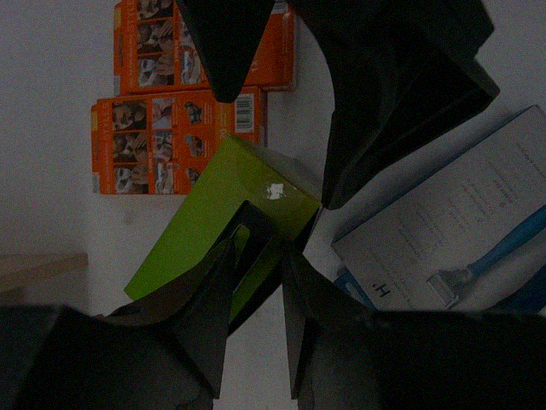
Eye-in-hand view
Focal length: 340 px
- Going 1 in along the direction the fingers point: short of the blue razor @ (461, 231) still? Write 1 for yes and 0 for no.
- 1
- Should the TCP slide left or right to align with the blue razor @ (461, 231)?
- Going by the photo, right.
